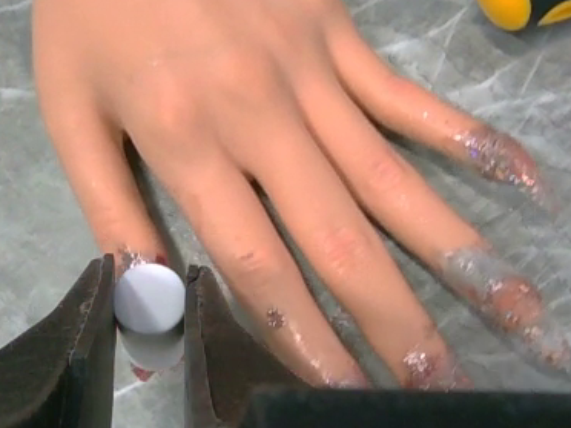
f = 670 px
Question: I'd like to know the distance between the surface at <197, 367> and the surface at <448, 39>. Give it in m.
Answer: roughly 0.140 m

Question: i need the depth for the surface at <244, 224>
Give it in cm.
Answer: roughly 16.3 cm

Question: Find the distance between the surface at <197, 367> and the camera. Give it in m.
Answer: roughly 0.087 m

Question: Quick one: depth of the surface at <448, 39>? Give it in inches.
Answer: roughly 7.7 in

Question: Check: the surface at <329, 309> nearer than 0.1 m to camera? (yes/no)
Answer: no

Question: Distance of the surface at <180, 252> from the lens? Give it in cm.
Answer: roughly 18.6 cm

